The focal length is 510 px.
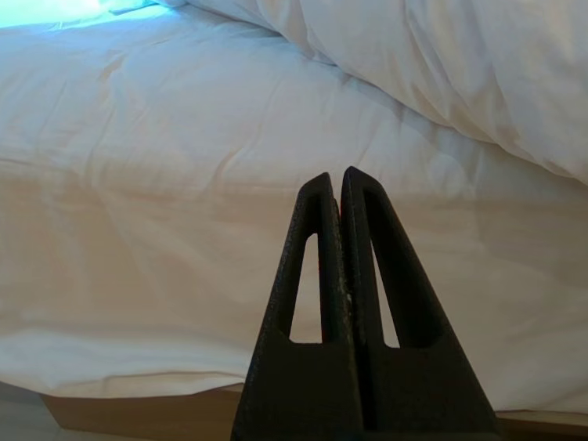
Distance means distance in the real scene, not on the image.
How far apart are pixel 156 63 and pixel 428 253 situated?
0.951 ft

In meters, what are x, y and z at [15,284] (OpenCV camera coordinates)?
(-0.273, 0.063, 0.499)

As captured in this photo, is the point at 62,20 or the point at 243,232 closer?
the point at 243,232

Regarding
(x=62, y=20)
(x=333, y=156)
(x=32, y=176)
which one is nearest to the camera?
(x=333, y=156)

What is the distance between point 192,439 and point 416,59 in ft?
2.12

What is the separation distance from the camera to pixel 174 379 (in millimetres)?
494

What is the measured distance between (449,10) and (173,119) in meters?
0.22

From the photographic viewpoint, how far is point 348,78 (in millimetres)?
416

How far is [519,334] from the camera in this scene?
0.42 metres

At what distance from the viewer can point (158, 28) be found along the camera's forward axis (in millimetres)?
522

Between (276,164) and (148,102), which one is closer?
(276,164)

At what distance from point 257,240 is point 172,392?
0.20 meters

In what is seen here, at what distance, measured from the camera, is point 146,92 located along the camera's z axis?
1.401ft

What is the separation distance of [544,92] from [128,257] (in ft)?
1.11

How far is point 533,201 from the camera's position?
357 millimetres

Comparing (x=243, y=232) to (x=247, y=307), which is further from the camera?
(x=247, y=307)

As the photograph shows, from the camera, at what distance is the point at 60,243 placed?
1.472 feet

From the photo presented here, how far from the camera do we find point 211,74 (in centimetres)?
43.8

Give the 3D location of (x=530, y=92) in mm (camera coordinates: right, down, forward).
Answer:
(132, -71, 282)

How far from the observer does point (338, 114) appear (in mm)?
396

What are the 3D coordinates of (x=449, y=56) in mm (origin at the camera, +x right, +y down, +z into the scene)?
(97, -102, 316)

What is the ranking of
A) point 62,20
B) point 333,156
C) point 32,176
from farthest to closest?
point 62,20 > point 32,176 > point 333,156

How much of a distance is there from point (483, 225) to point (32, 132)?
1.194 ft
